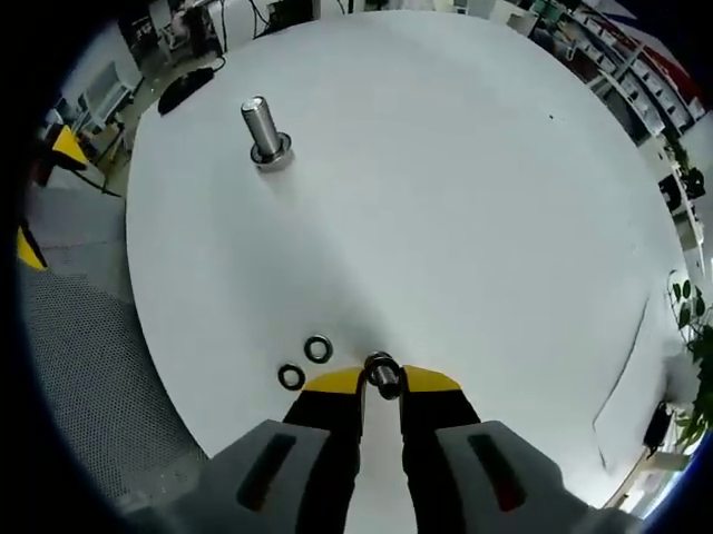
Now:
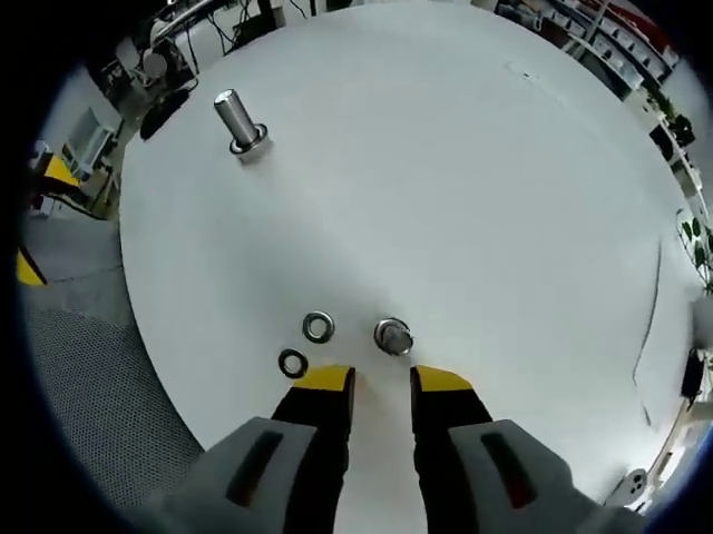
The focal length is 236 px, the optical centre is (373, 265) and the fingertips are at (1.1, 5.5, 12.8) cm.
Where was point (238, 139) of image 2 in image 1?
[260, 147]
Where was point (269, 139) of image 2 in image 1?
[291, 151]
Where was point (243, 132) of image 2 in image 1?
[267, 143]
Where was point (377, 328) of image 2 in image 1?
[368, 360]
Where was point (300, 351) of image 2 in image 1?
[299, 367]
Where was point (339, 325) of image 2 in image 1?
[337, 349]
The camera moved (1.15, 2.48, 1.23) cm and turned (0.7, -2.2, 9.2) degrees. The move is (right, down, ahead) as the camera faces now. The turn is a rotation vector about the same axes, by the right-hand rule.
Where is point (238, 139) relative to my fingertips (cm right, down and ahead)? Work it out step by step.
In image 1: (260, 147)
Lens distortion: too large to triangulate
Estimated depth ≈ 14.7 cm
Right of the camera ≈ -10.8 cm
Down from the camera ≈ -10.2 cm
Offset = (right, down, depth) - fingertips = (-10.8, -10.2, 14.7) - (1.1, 5.5, 12.8) = (-11.9, -15.7, 1.9) cm
Between the fingers? no
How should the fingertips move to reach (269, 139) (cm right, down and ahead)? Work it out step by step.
In image 1: (291, 151)
Lens distortion: too large to triangulate
Estimated depth ≈ 16.4 cm
Right of the camera ≈ -8.8 cm
Down from the camera ≈ -10.7 cm
Offset = (right, down, depth) - fingertips = (-8.8, -10.7, 16.4) - (1.1, 5.5, 12.8) = (-9.9, -16.2, 3.6) cm
Between the fingers? no
